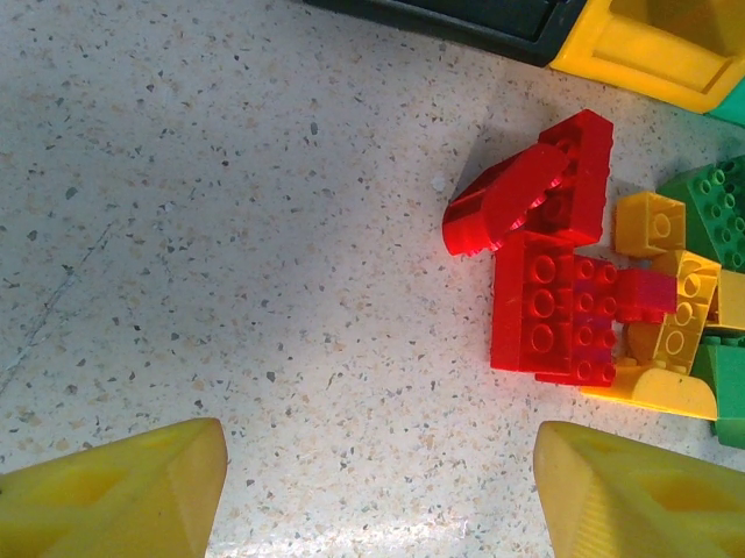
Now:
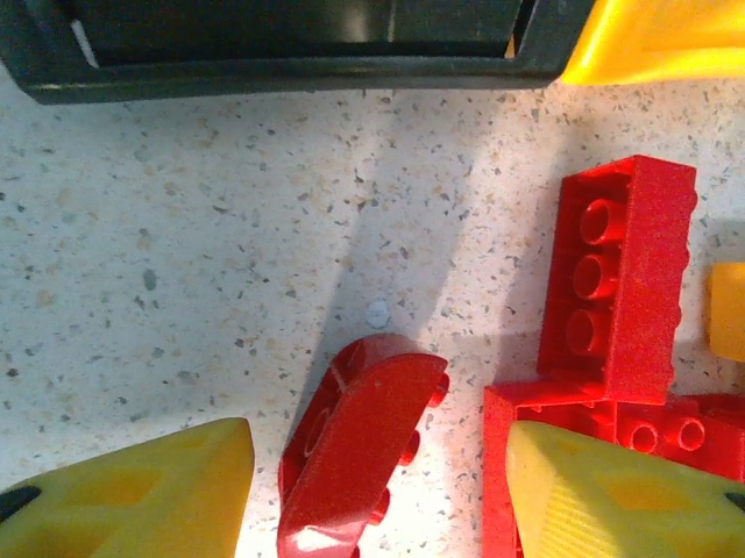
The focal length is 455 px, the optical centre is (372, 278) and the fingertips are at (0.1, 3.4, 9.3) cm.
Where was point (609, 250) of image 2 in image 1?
[569, 165]
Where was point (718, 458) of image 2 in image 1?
[623, 293]
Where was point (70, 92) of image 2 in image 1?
out of view
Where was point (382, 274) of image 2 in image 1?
[442, 161]
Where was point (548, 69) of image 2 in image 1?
[548, 55]
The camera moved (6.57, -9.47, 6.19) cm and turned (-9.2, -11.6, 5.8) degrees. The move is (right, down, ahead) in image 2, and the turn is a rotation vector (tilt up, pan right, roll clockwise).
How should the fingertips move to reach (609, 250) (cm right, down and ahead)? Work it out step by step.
In image 1: (569, 165)
Lens distortion: small
Corrected for the turn = (569, 165) rotated by (9.2, 11.6, -5.8) degrees = (689, 35)
Disparity in y = 35 − 250 = -215 px
Pixels from centre = 35 − 278 = -243 px
Depth = (focal length × move down − pixels from centre × move ahead) / disparity = (455 × (-9.47) − (-243) × 6.19) / (-215) = (-4308.85 − (-1504.17)) / (-215) = -2804.68 / (-215) = 13.0 cm
Right of the camera = (x − centre x) × depth / focal length = (609 − 372) × 13.0 / 455 = 6.8 cm
Down from the camera = (y − centre y) × depth / focal length = (250 − 278) × 13.0 / 455 = -0.8 cm
Offset = (right, down, depth) − fingertips = (6.8, -0.8, 13.0) − (0.1, 3.4, 9.3) = (6.7, -4.2, 3.7) cm
Is that point where the fingertips would close? no
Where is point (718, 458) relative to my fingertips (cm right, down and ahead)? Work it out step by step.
In image 1: (623, 293)
Lens distortion: small
Corrected for the turn = (623, 293) rotated by (9.2, 11.6, -5.8) degrees = (761, 181)
Disparity in y = 181 − 458 = -277 px
Pixels from centre = 181 − 278 = -97 px
Depth = (focal length × move down − pixels from centre × move ahead) / disparity = (455 × (-9.47) − (-97) × 6.19) / (-277) = (-4308.85 − (-600.43)) / (-277) = -3708.42 / (-277) = 13.4 cm
Right of the camera ≈ 10.4 cm
Down from the camera ≈ 5.4 cm
Offset = (right, down, depth) − fingertips = (10.4, 5.4, 13.4) − (0.1, 3.4, 9.3) = (10.3, 2.0, 4.1) cm
Is that point where the fingertips would close? no
